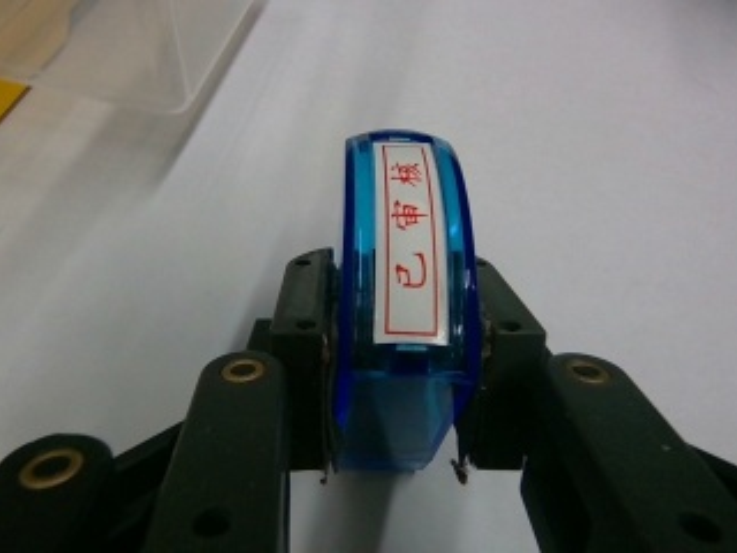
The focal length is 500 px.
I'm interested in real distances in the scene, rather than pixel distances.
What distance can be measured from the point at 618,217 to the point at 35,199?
181 mm

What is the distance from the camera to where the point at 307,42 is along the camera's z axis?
20.0 centimetres

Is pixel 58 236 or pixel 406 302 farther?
pixel 58 236

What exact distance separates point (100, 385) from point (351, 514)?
67mm

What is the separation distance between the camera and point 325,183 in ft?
0.524

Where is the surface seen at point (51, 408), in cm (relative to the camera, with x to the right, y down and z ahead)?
(-7.5, 3.1, 11.3)

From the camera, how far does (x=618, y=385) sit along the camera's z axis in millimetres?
69

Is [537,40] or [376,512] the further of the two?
[537,40]

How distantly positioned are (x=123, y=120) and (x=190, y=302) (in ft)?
0.256

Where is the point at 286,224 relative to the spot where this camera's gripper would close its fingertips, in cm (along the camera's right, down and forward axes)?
(-2.7, -2.3, 3.5)

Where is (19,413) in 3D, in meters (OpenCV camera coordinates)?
(-0.082, 0.032, 0.111)

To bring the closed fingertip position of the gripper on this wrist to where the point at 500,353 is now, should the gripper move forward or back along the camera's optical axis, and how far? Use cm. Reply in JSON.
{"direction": "back", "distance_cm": 4.1}

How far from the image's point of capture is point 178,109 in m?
0.133

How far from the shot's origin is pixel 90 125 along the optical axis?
16.3 centimetres

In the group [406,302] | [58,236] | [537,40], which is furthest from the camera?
[537,40]

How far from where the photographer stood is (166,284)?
134 mm

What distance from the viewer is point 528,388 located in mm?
75

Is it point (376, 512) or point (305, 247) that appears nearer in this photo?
point (376, 512)

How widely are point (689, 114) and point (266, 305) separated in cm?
17.8

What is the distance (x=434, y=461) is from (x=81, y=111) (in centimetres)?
15.9

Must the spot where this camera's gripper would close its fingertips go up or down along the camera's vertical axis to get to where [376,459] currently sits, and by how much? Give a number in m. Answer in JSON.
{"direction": "down", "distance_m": 0.031}

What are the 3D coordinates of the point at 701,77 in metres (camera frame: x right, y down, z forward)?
(0.136, -0.082, 0.212)

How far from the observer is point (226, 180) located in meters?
0.156

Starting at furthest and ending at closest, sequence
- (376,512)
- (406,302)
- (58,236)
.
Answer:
(58,236) → (376,512) → (406,302)

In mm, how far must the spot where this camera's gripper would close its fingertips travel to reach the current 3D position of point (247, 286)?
43

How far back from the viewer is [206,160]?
0.524 feet

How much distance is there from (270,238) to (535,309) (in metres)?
0.078
